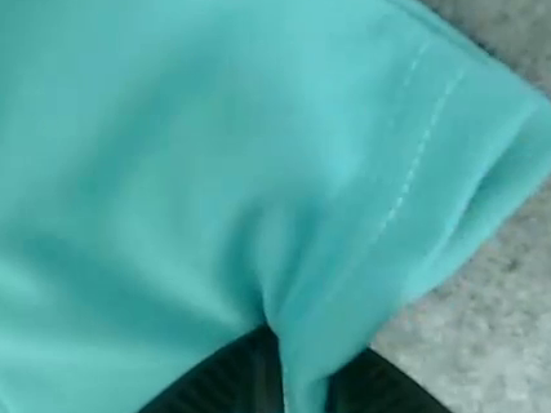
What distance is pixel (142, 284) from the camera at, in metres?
0.117 m.
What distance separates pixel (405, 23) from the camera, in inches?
3.6 in.
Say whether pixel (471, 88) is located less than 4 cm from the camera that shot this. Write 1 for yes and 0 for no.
0
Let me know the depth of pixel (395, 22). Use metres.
0.092 m.
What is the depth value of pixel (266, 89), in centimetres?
9.8 cm.
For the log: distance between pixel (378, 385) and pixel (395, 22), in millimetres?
62 mm.
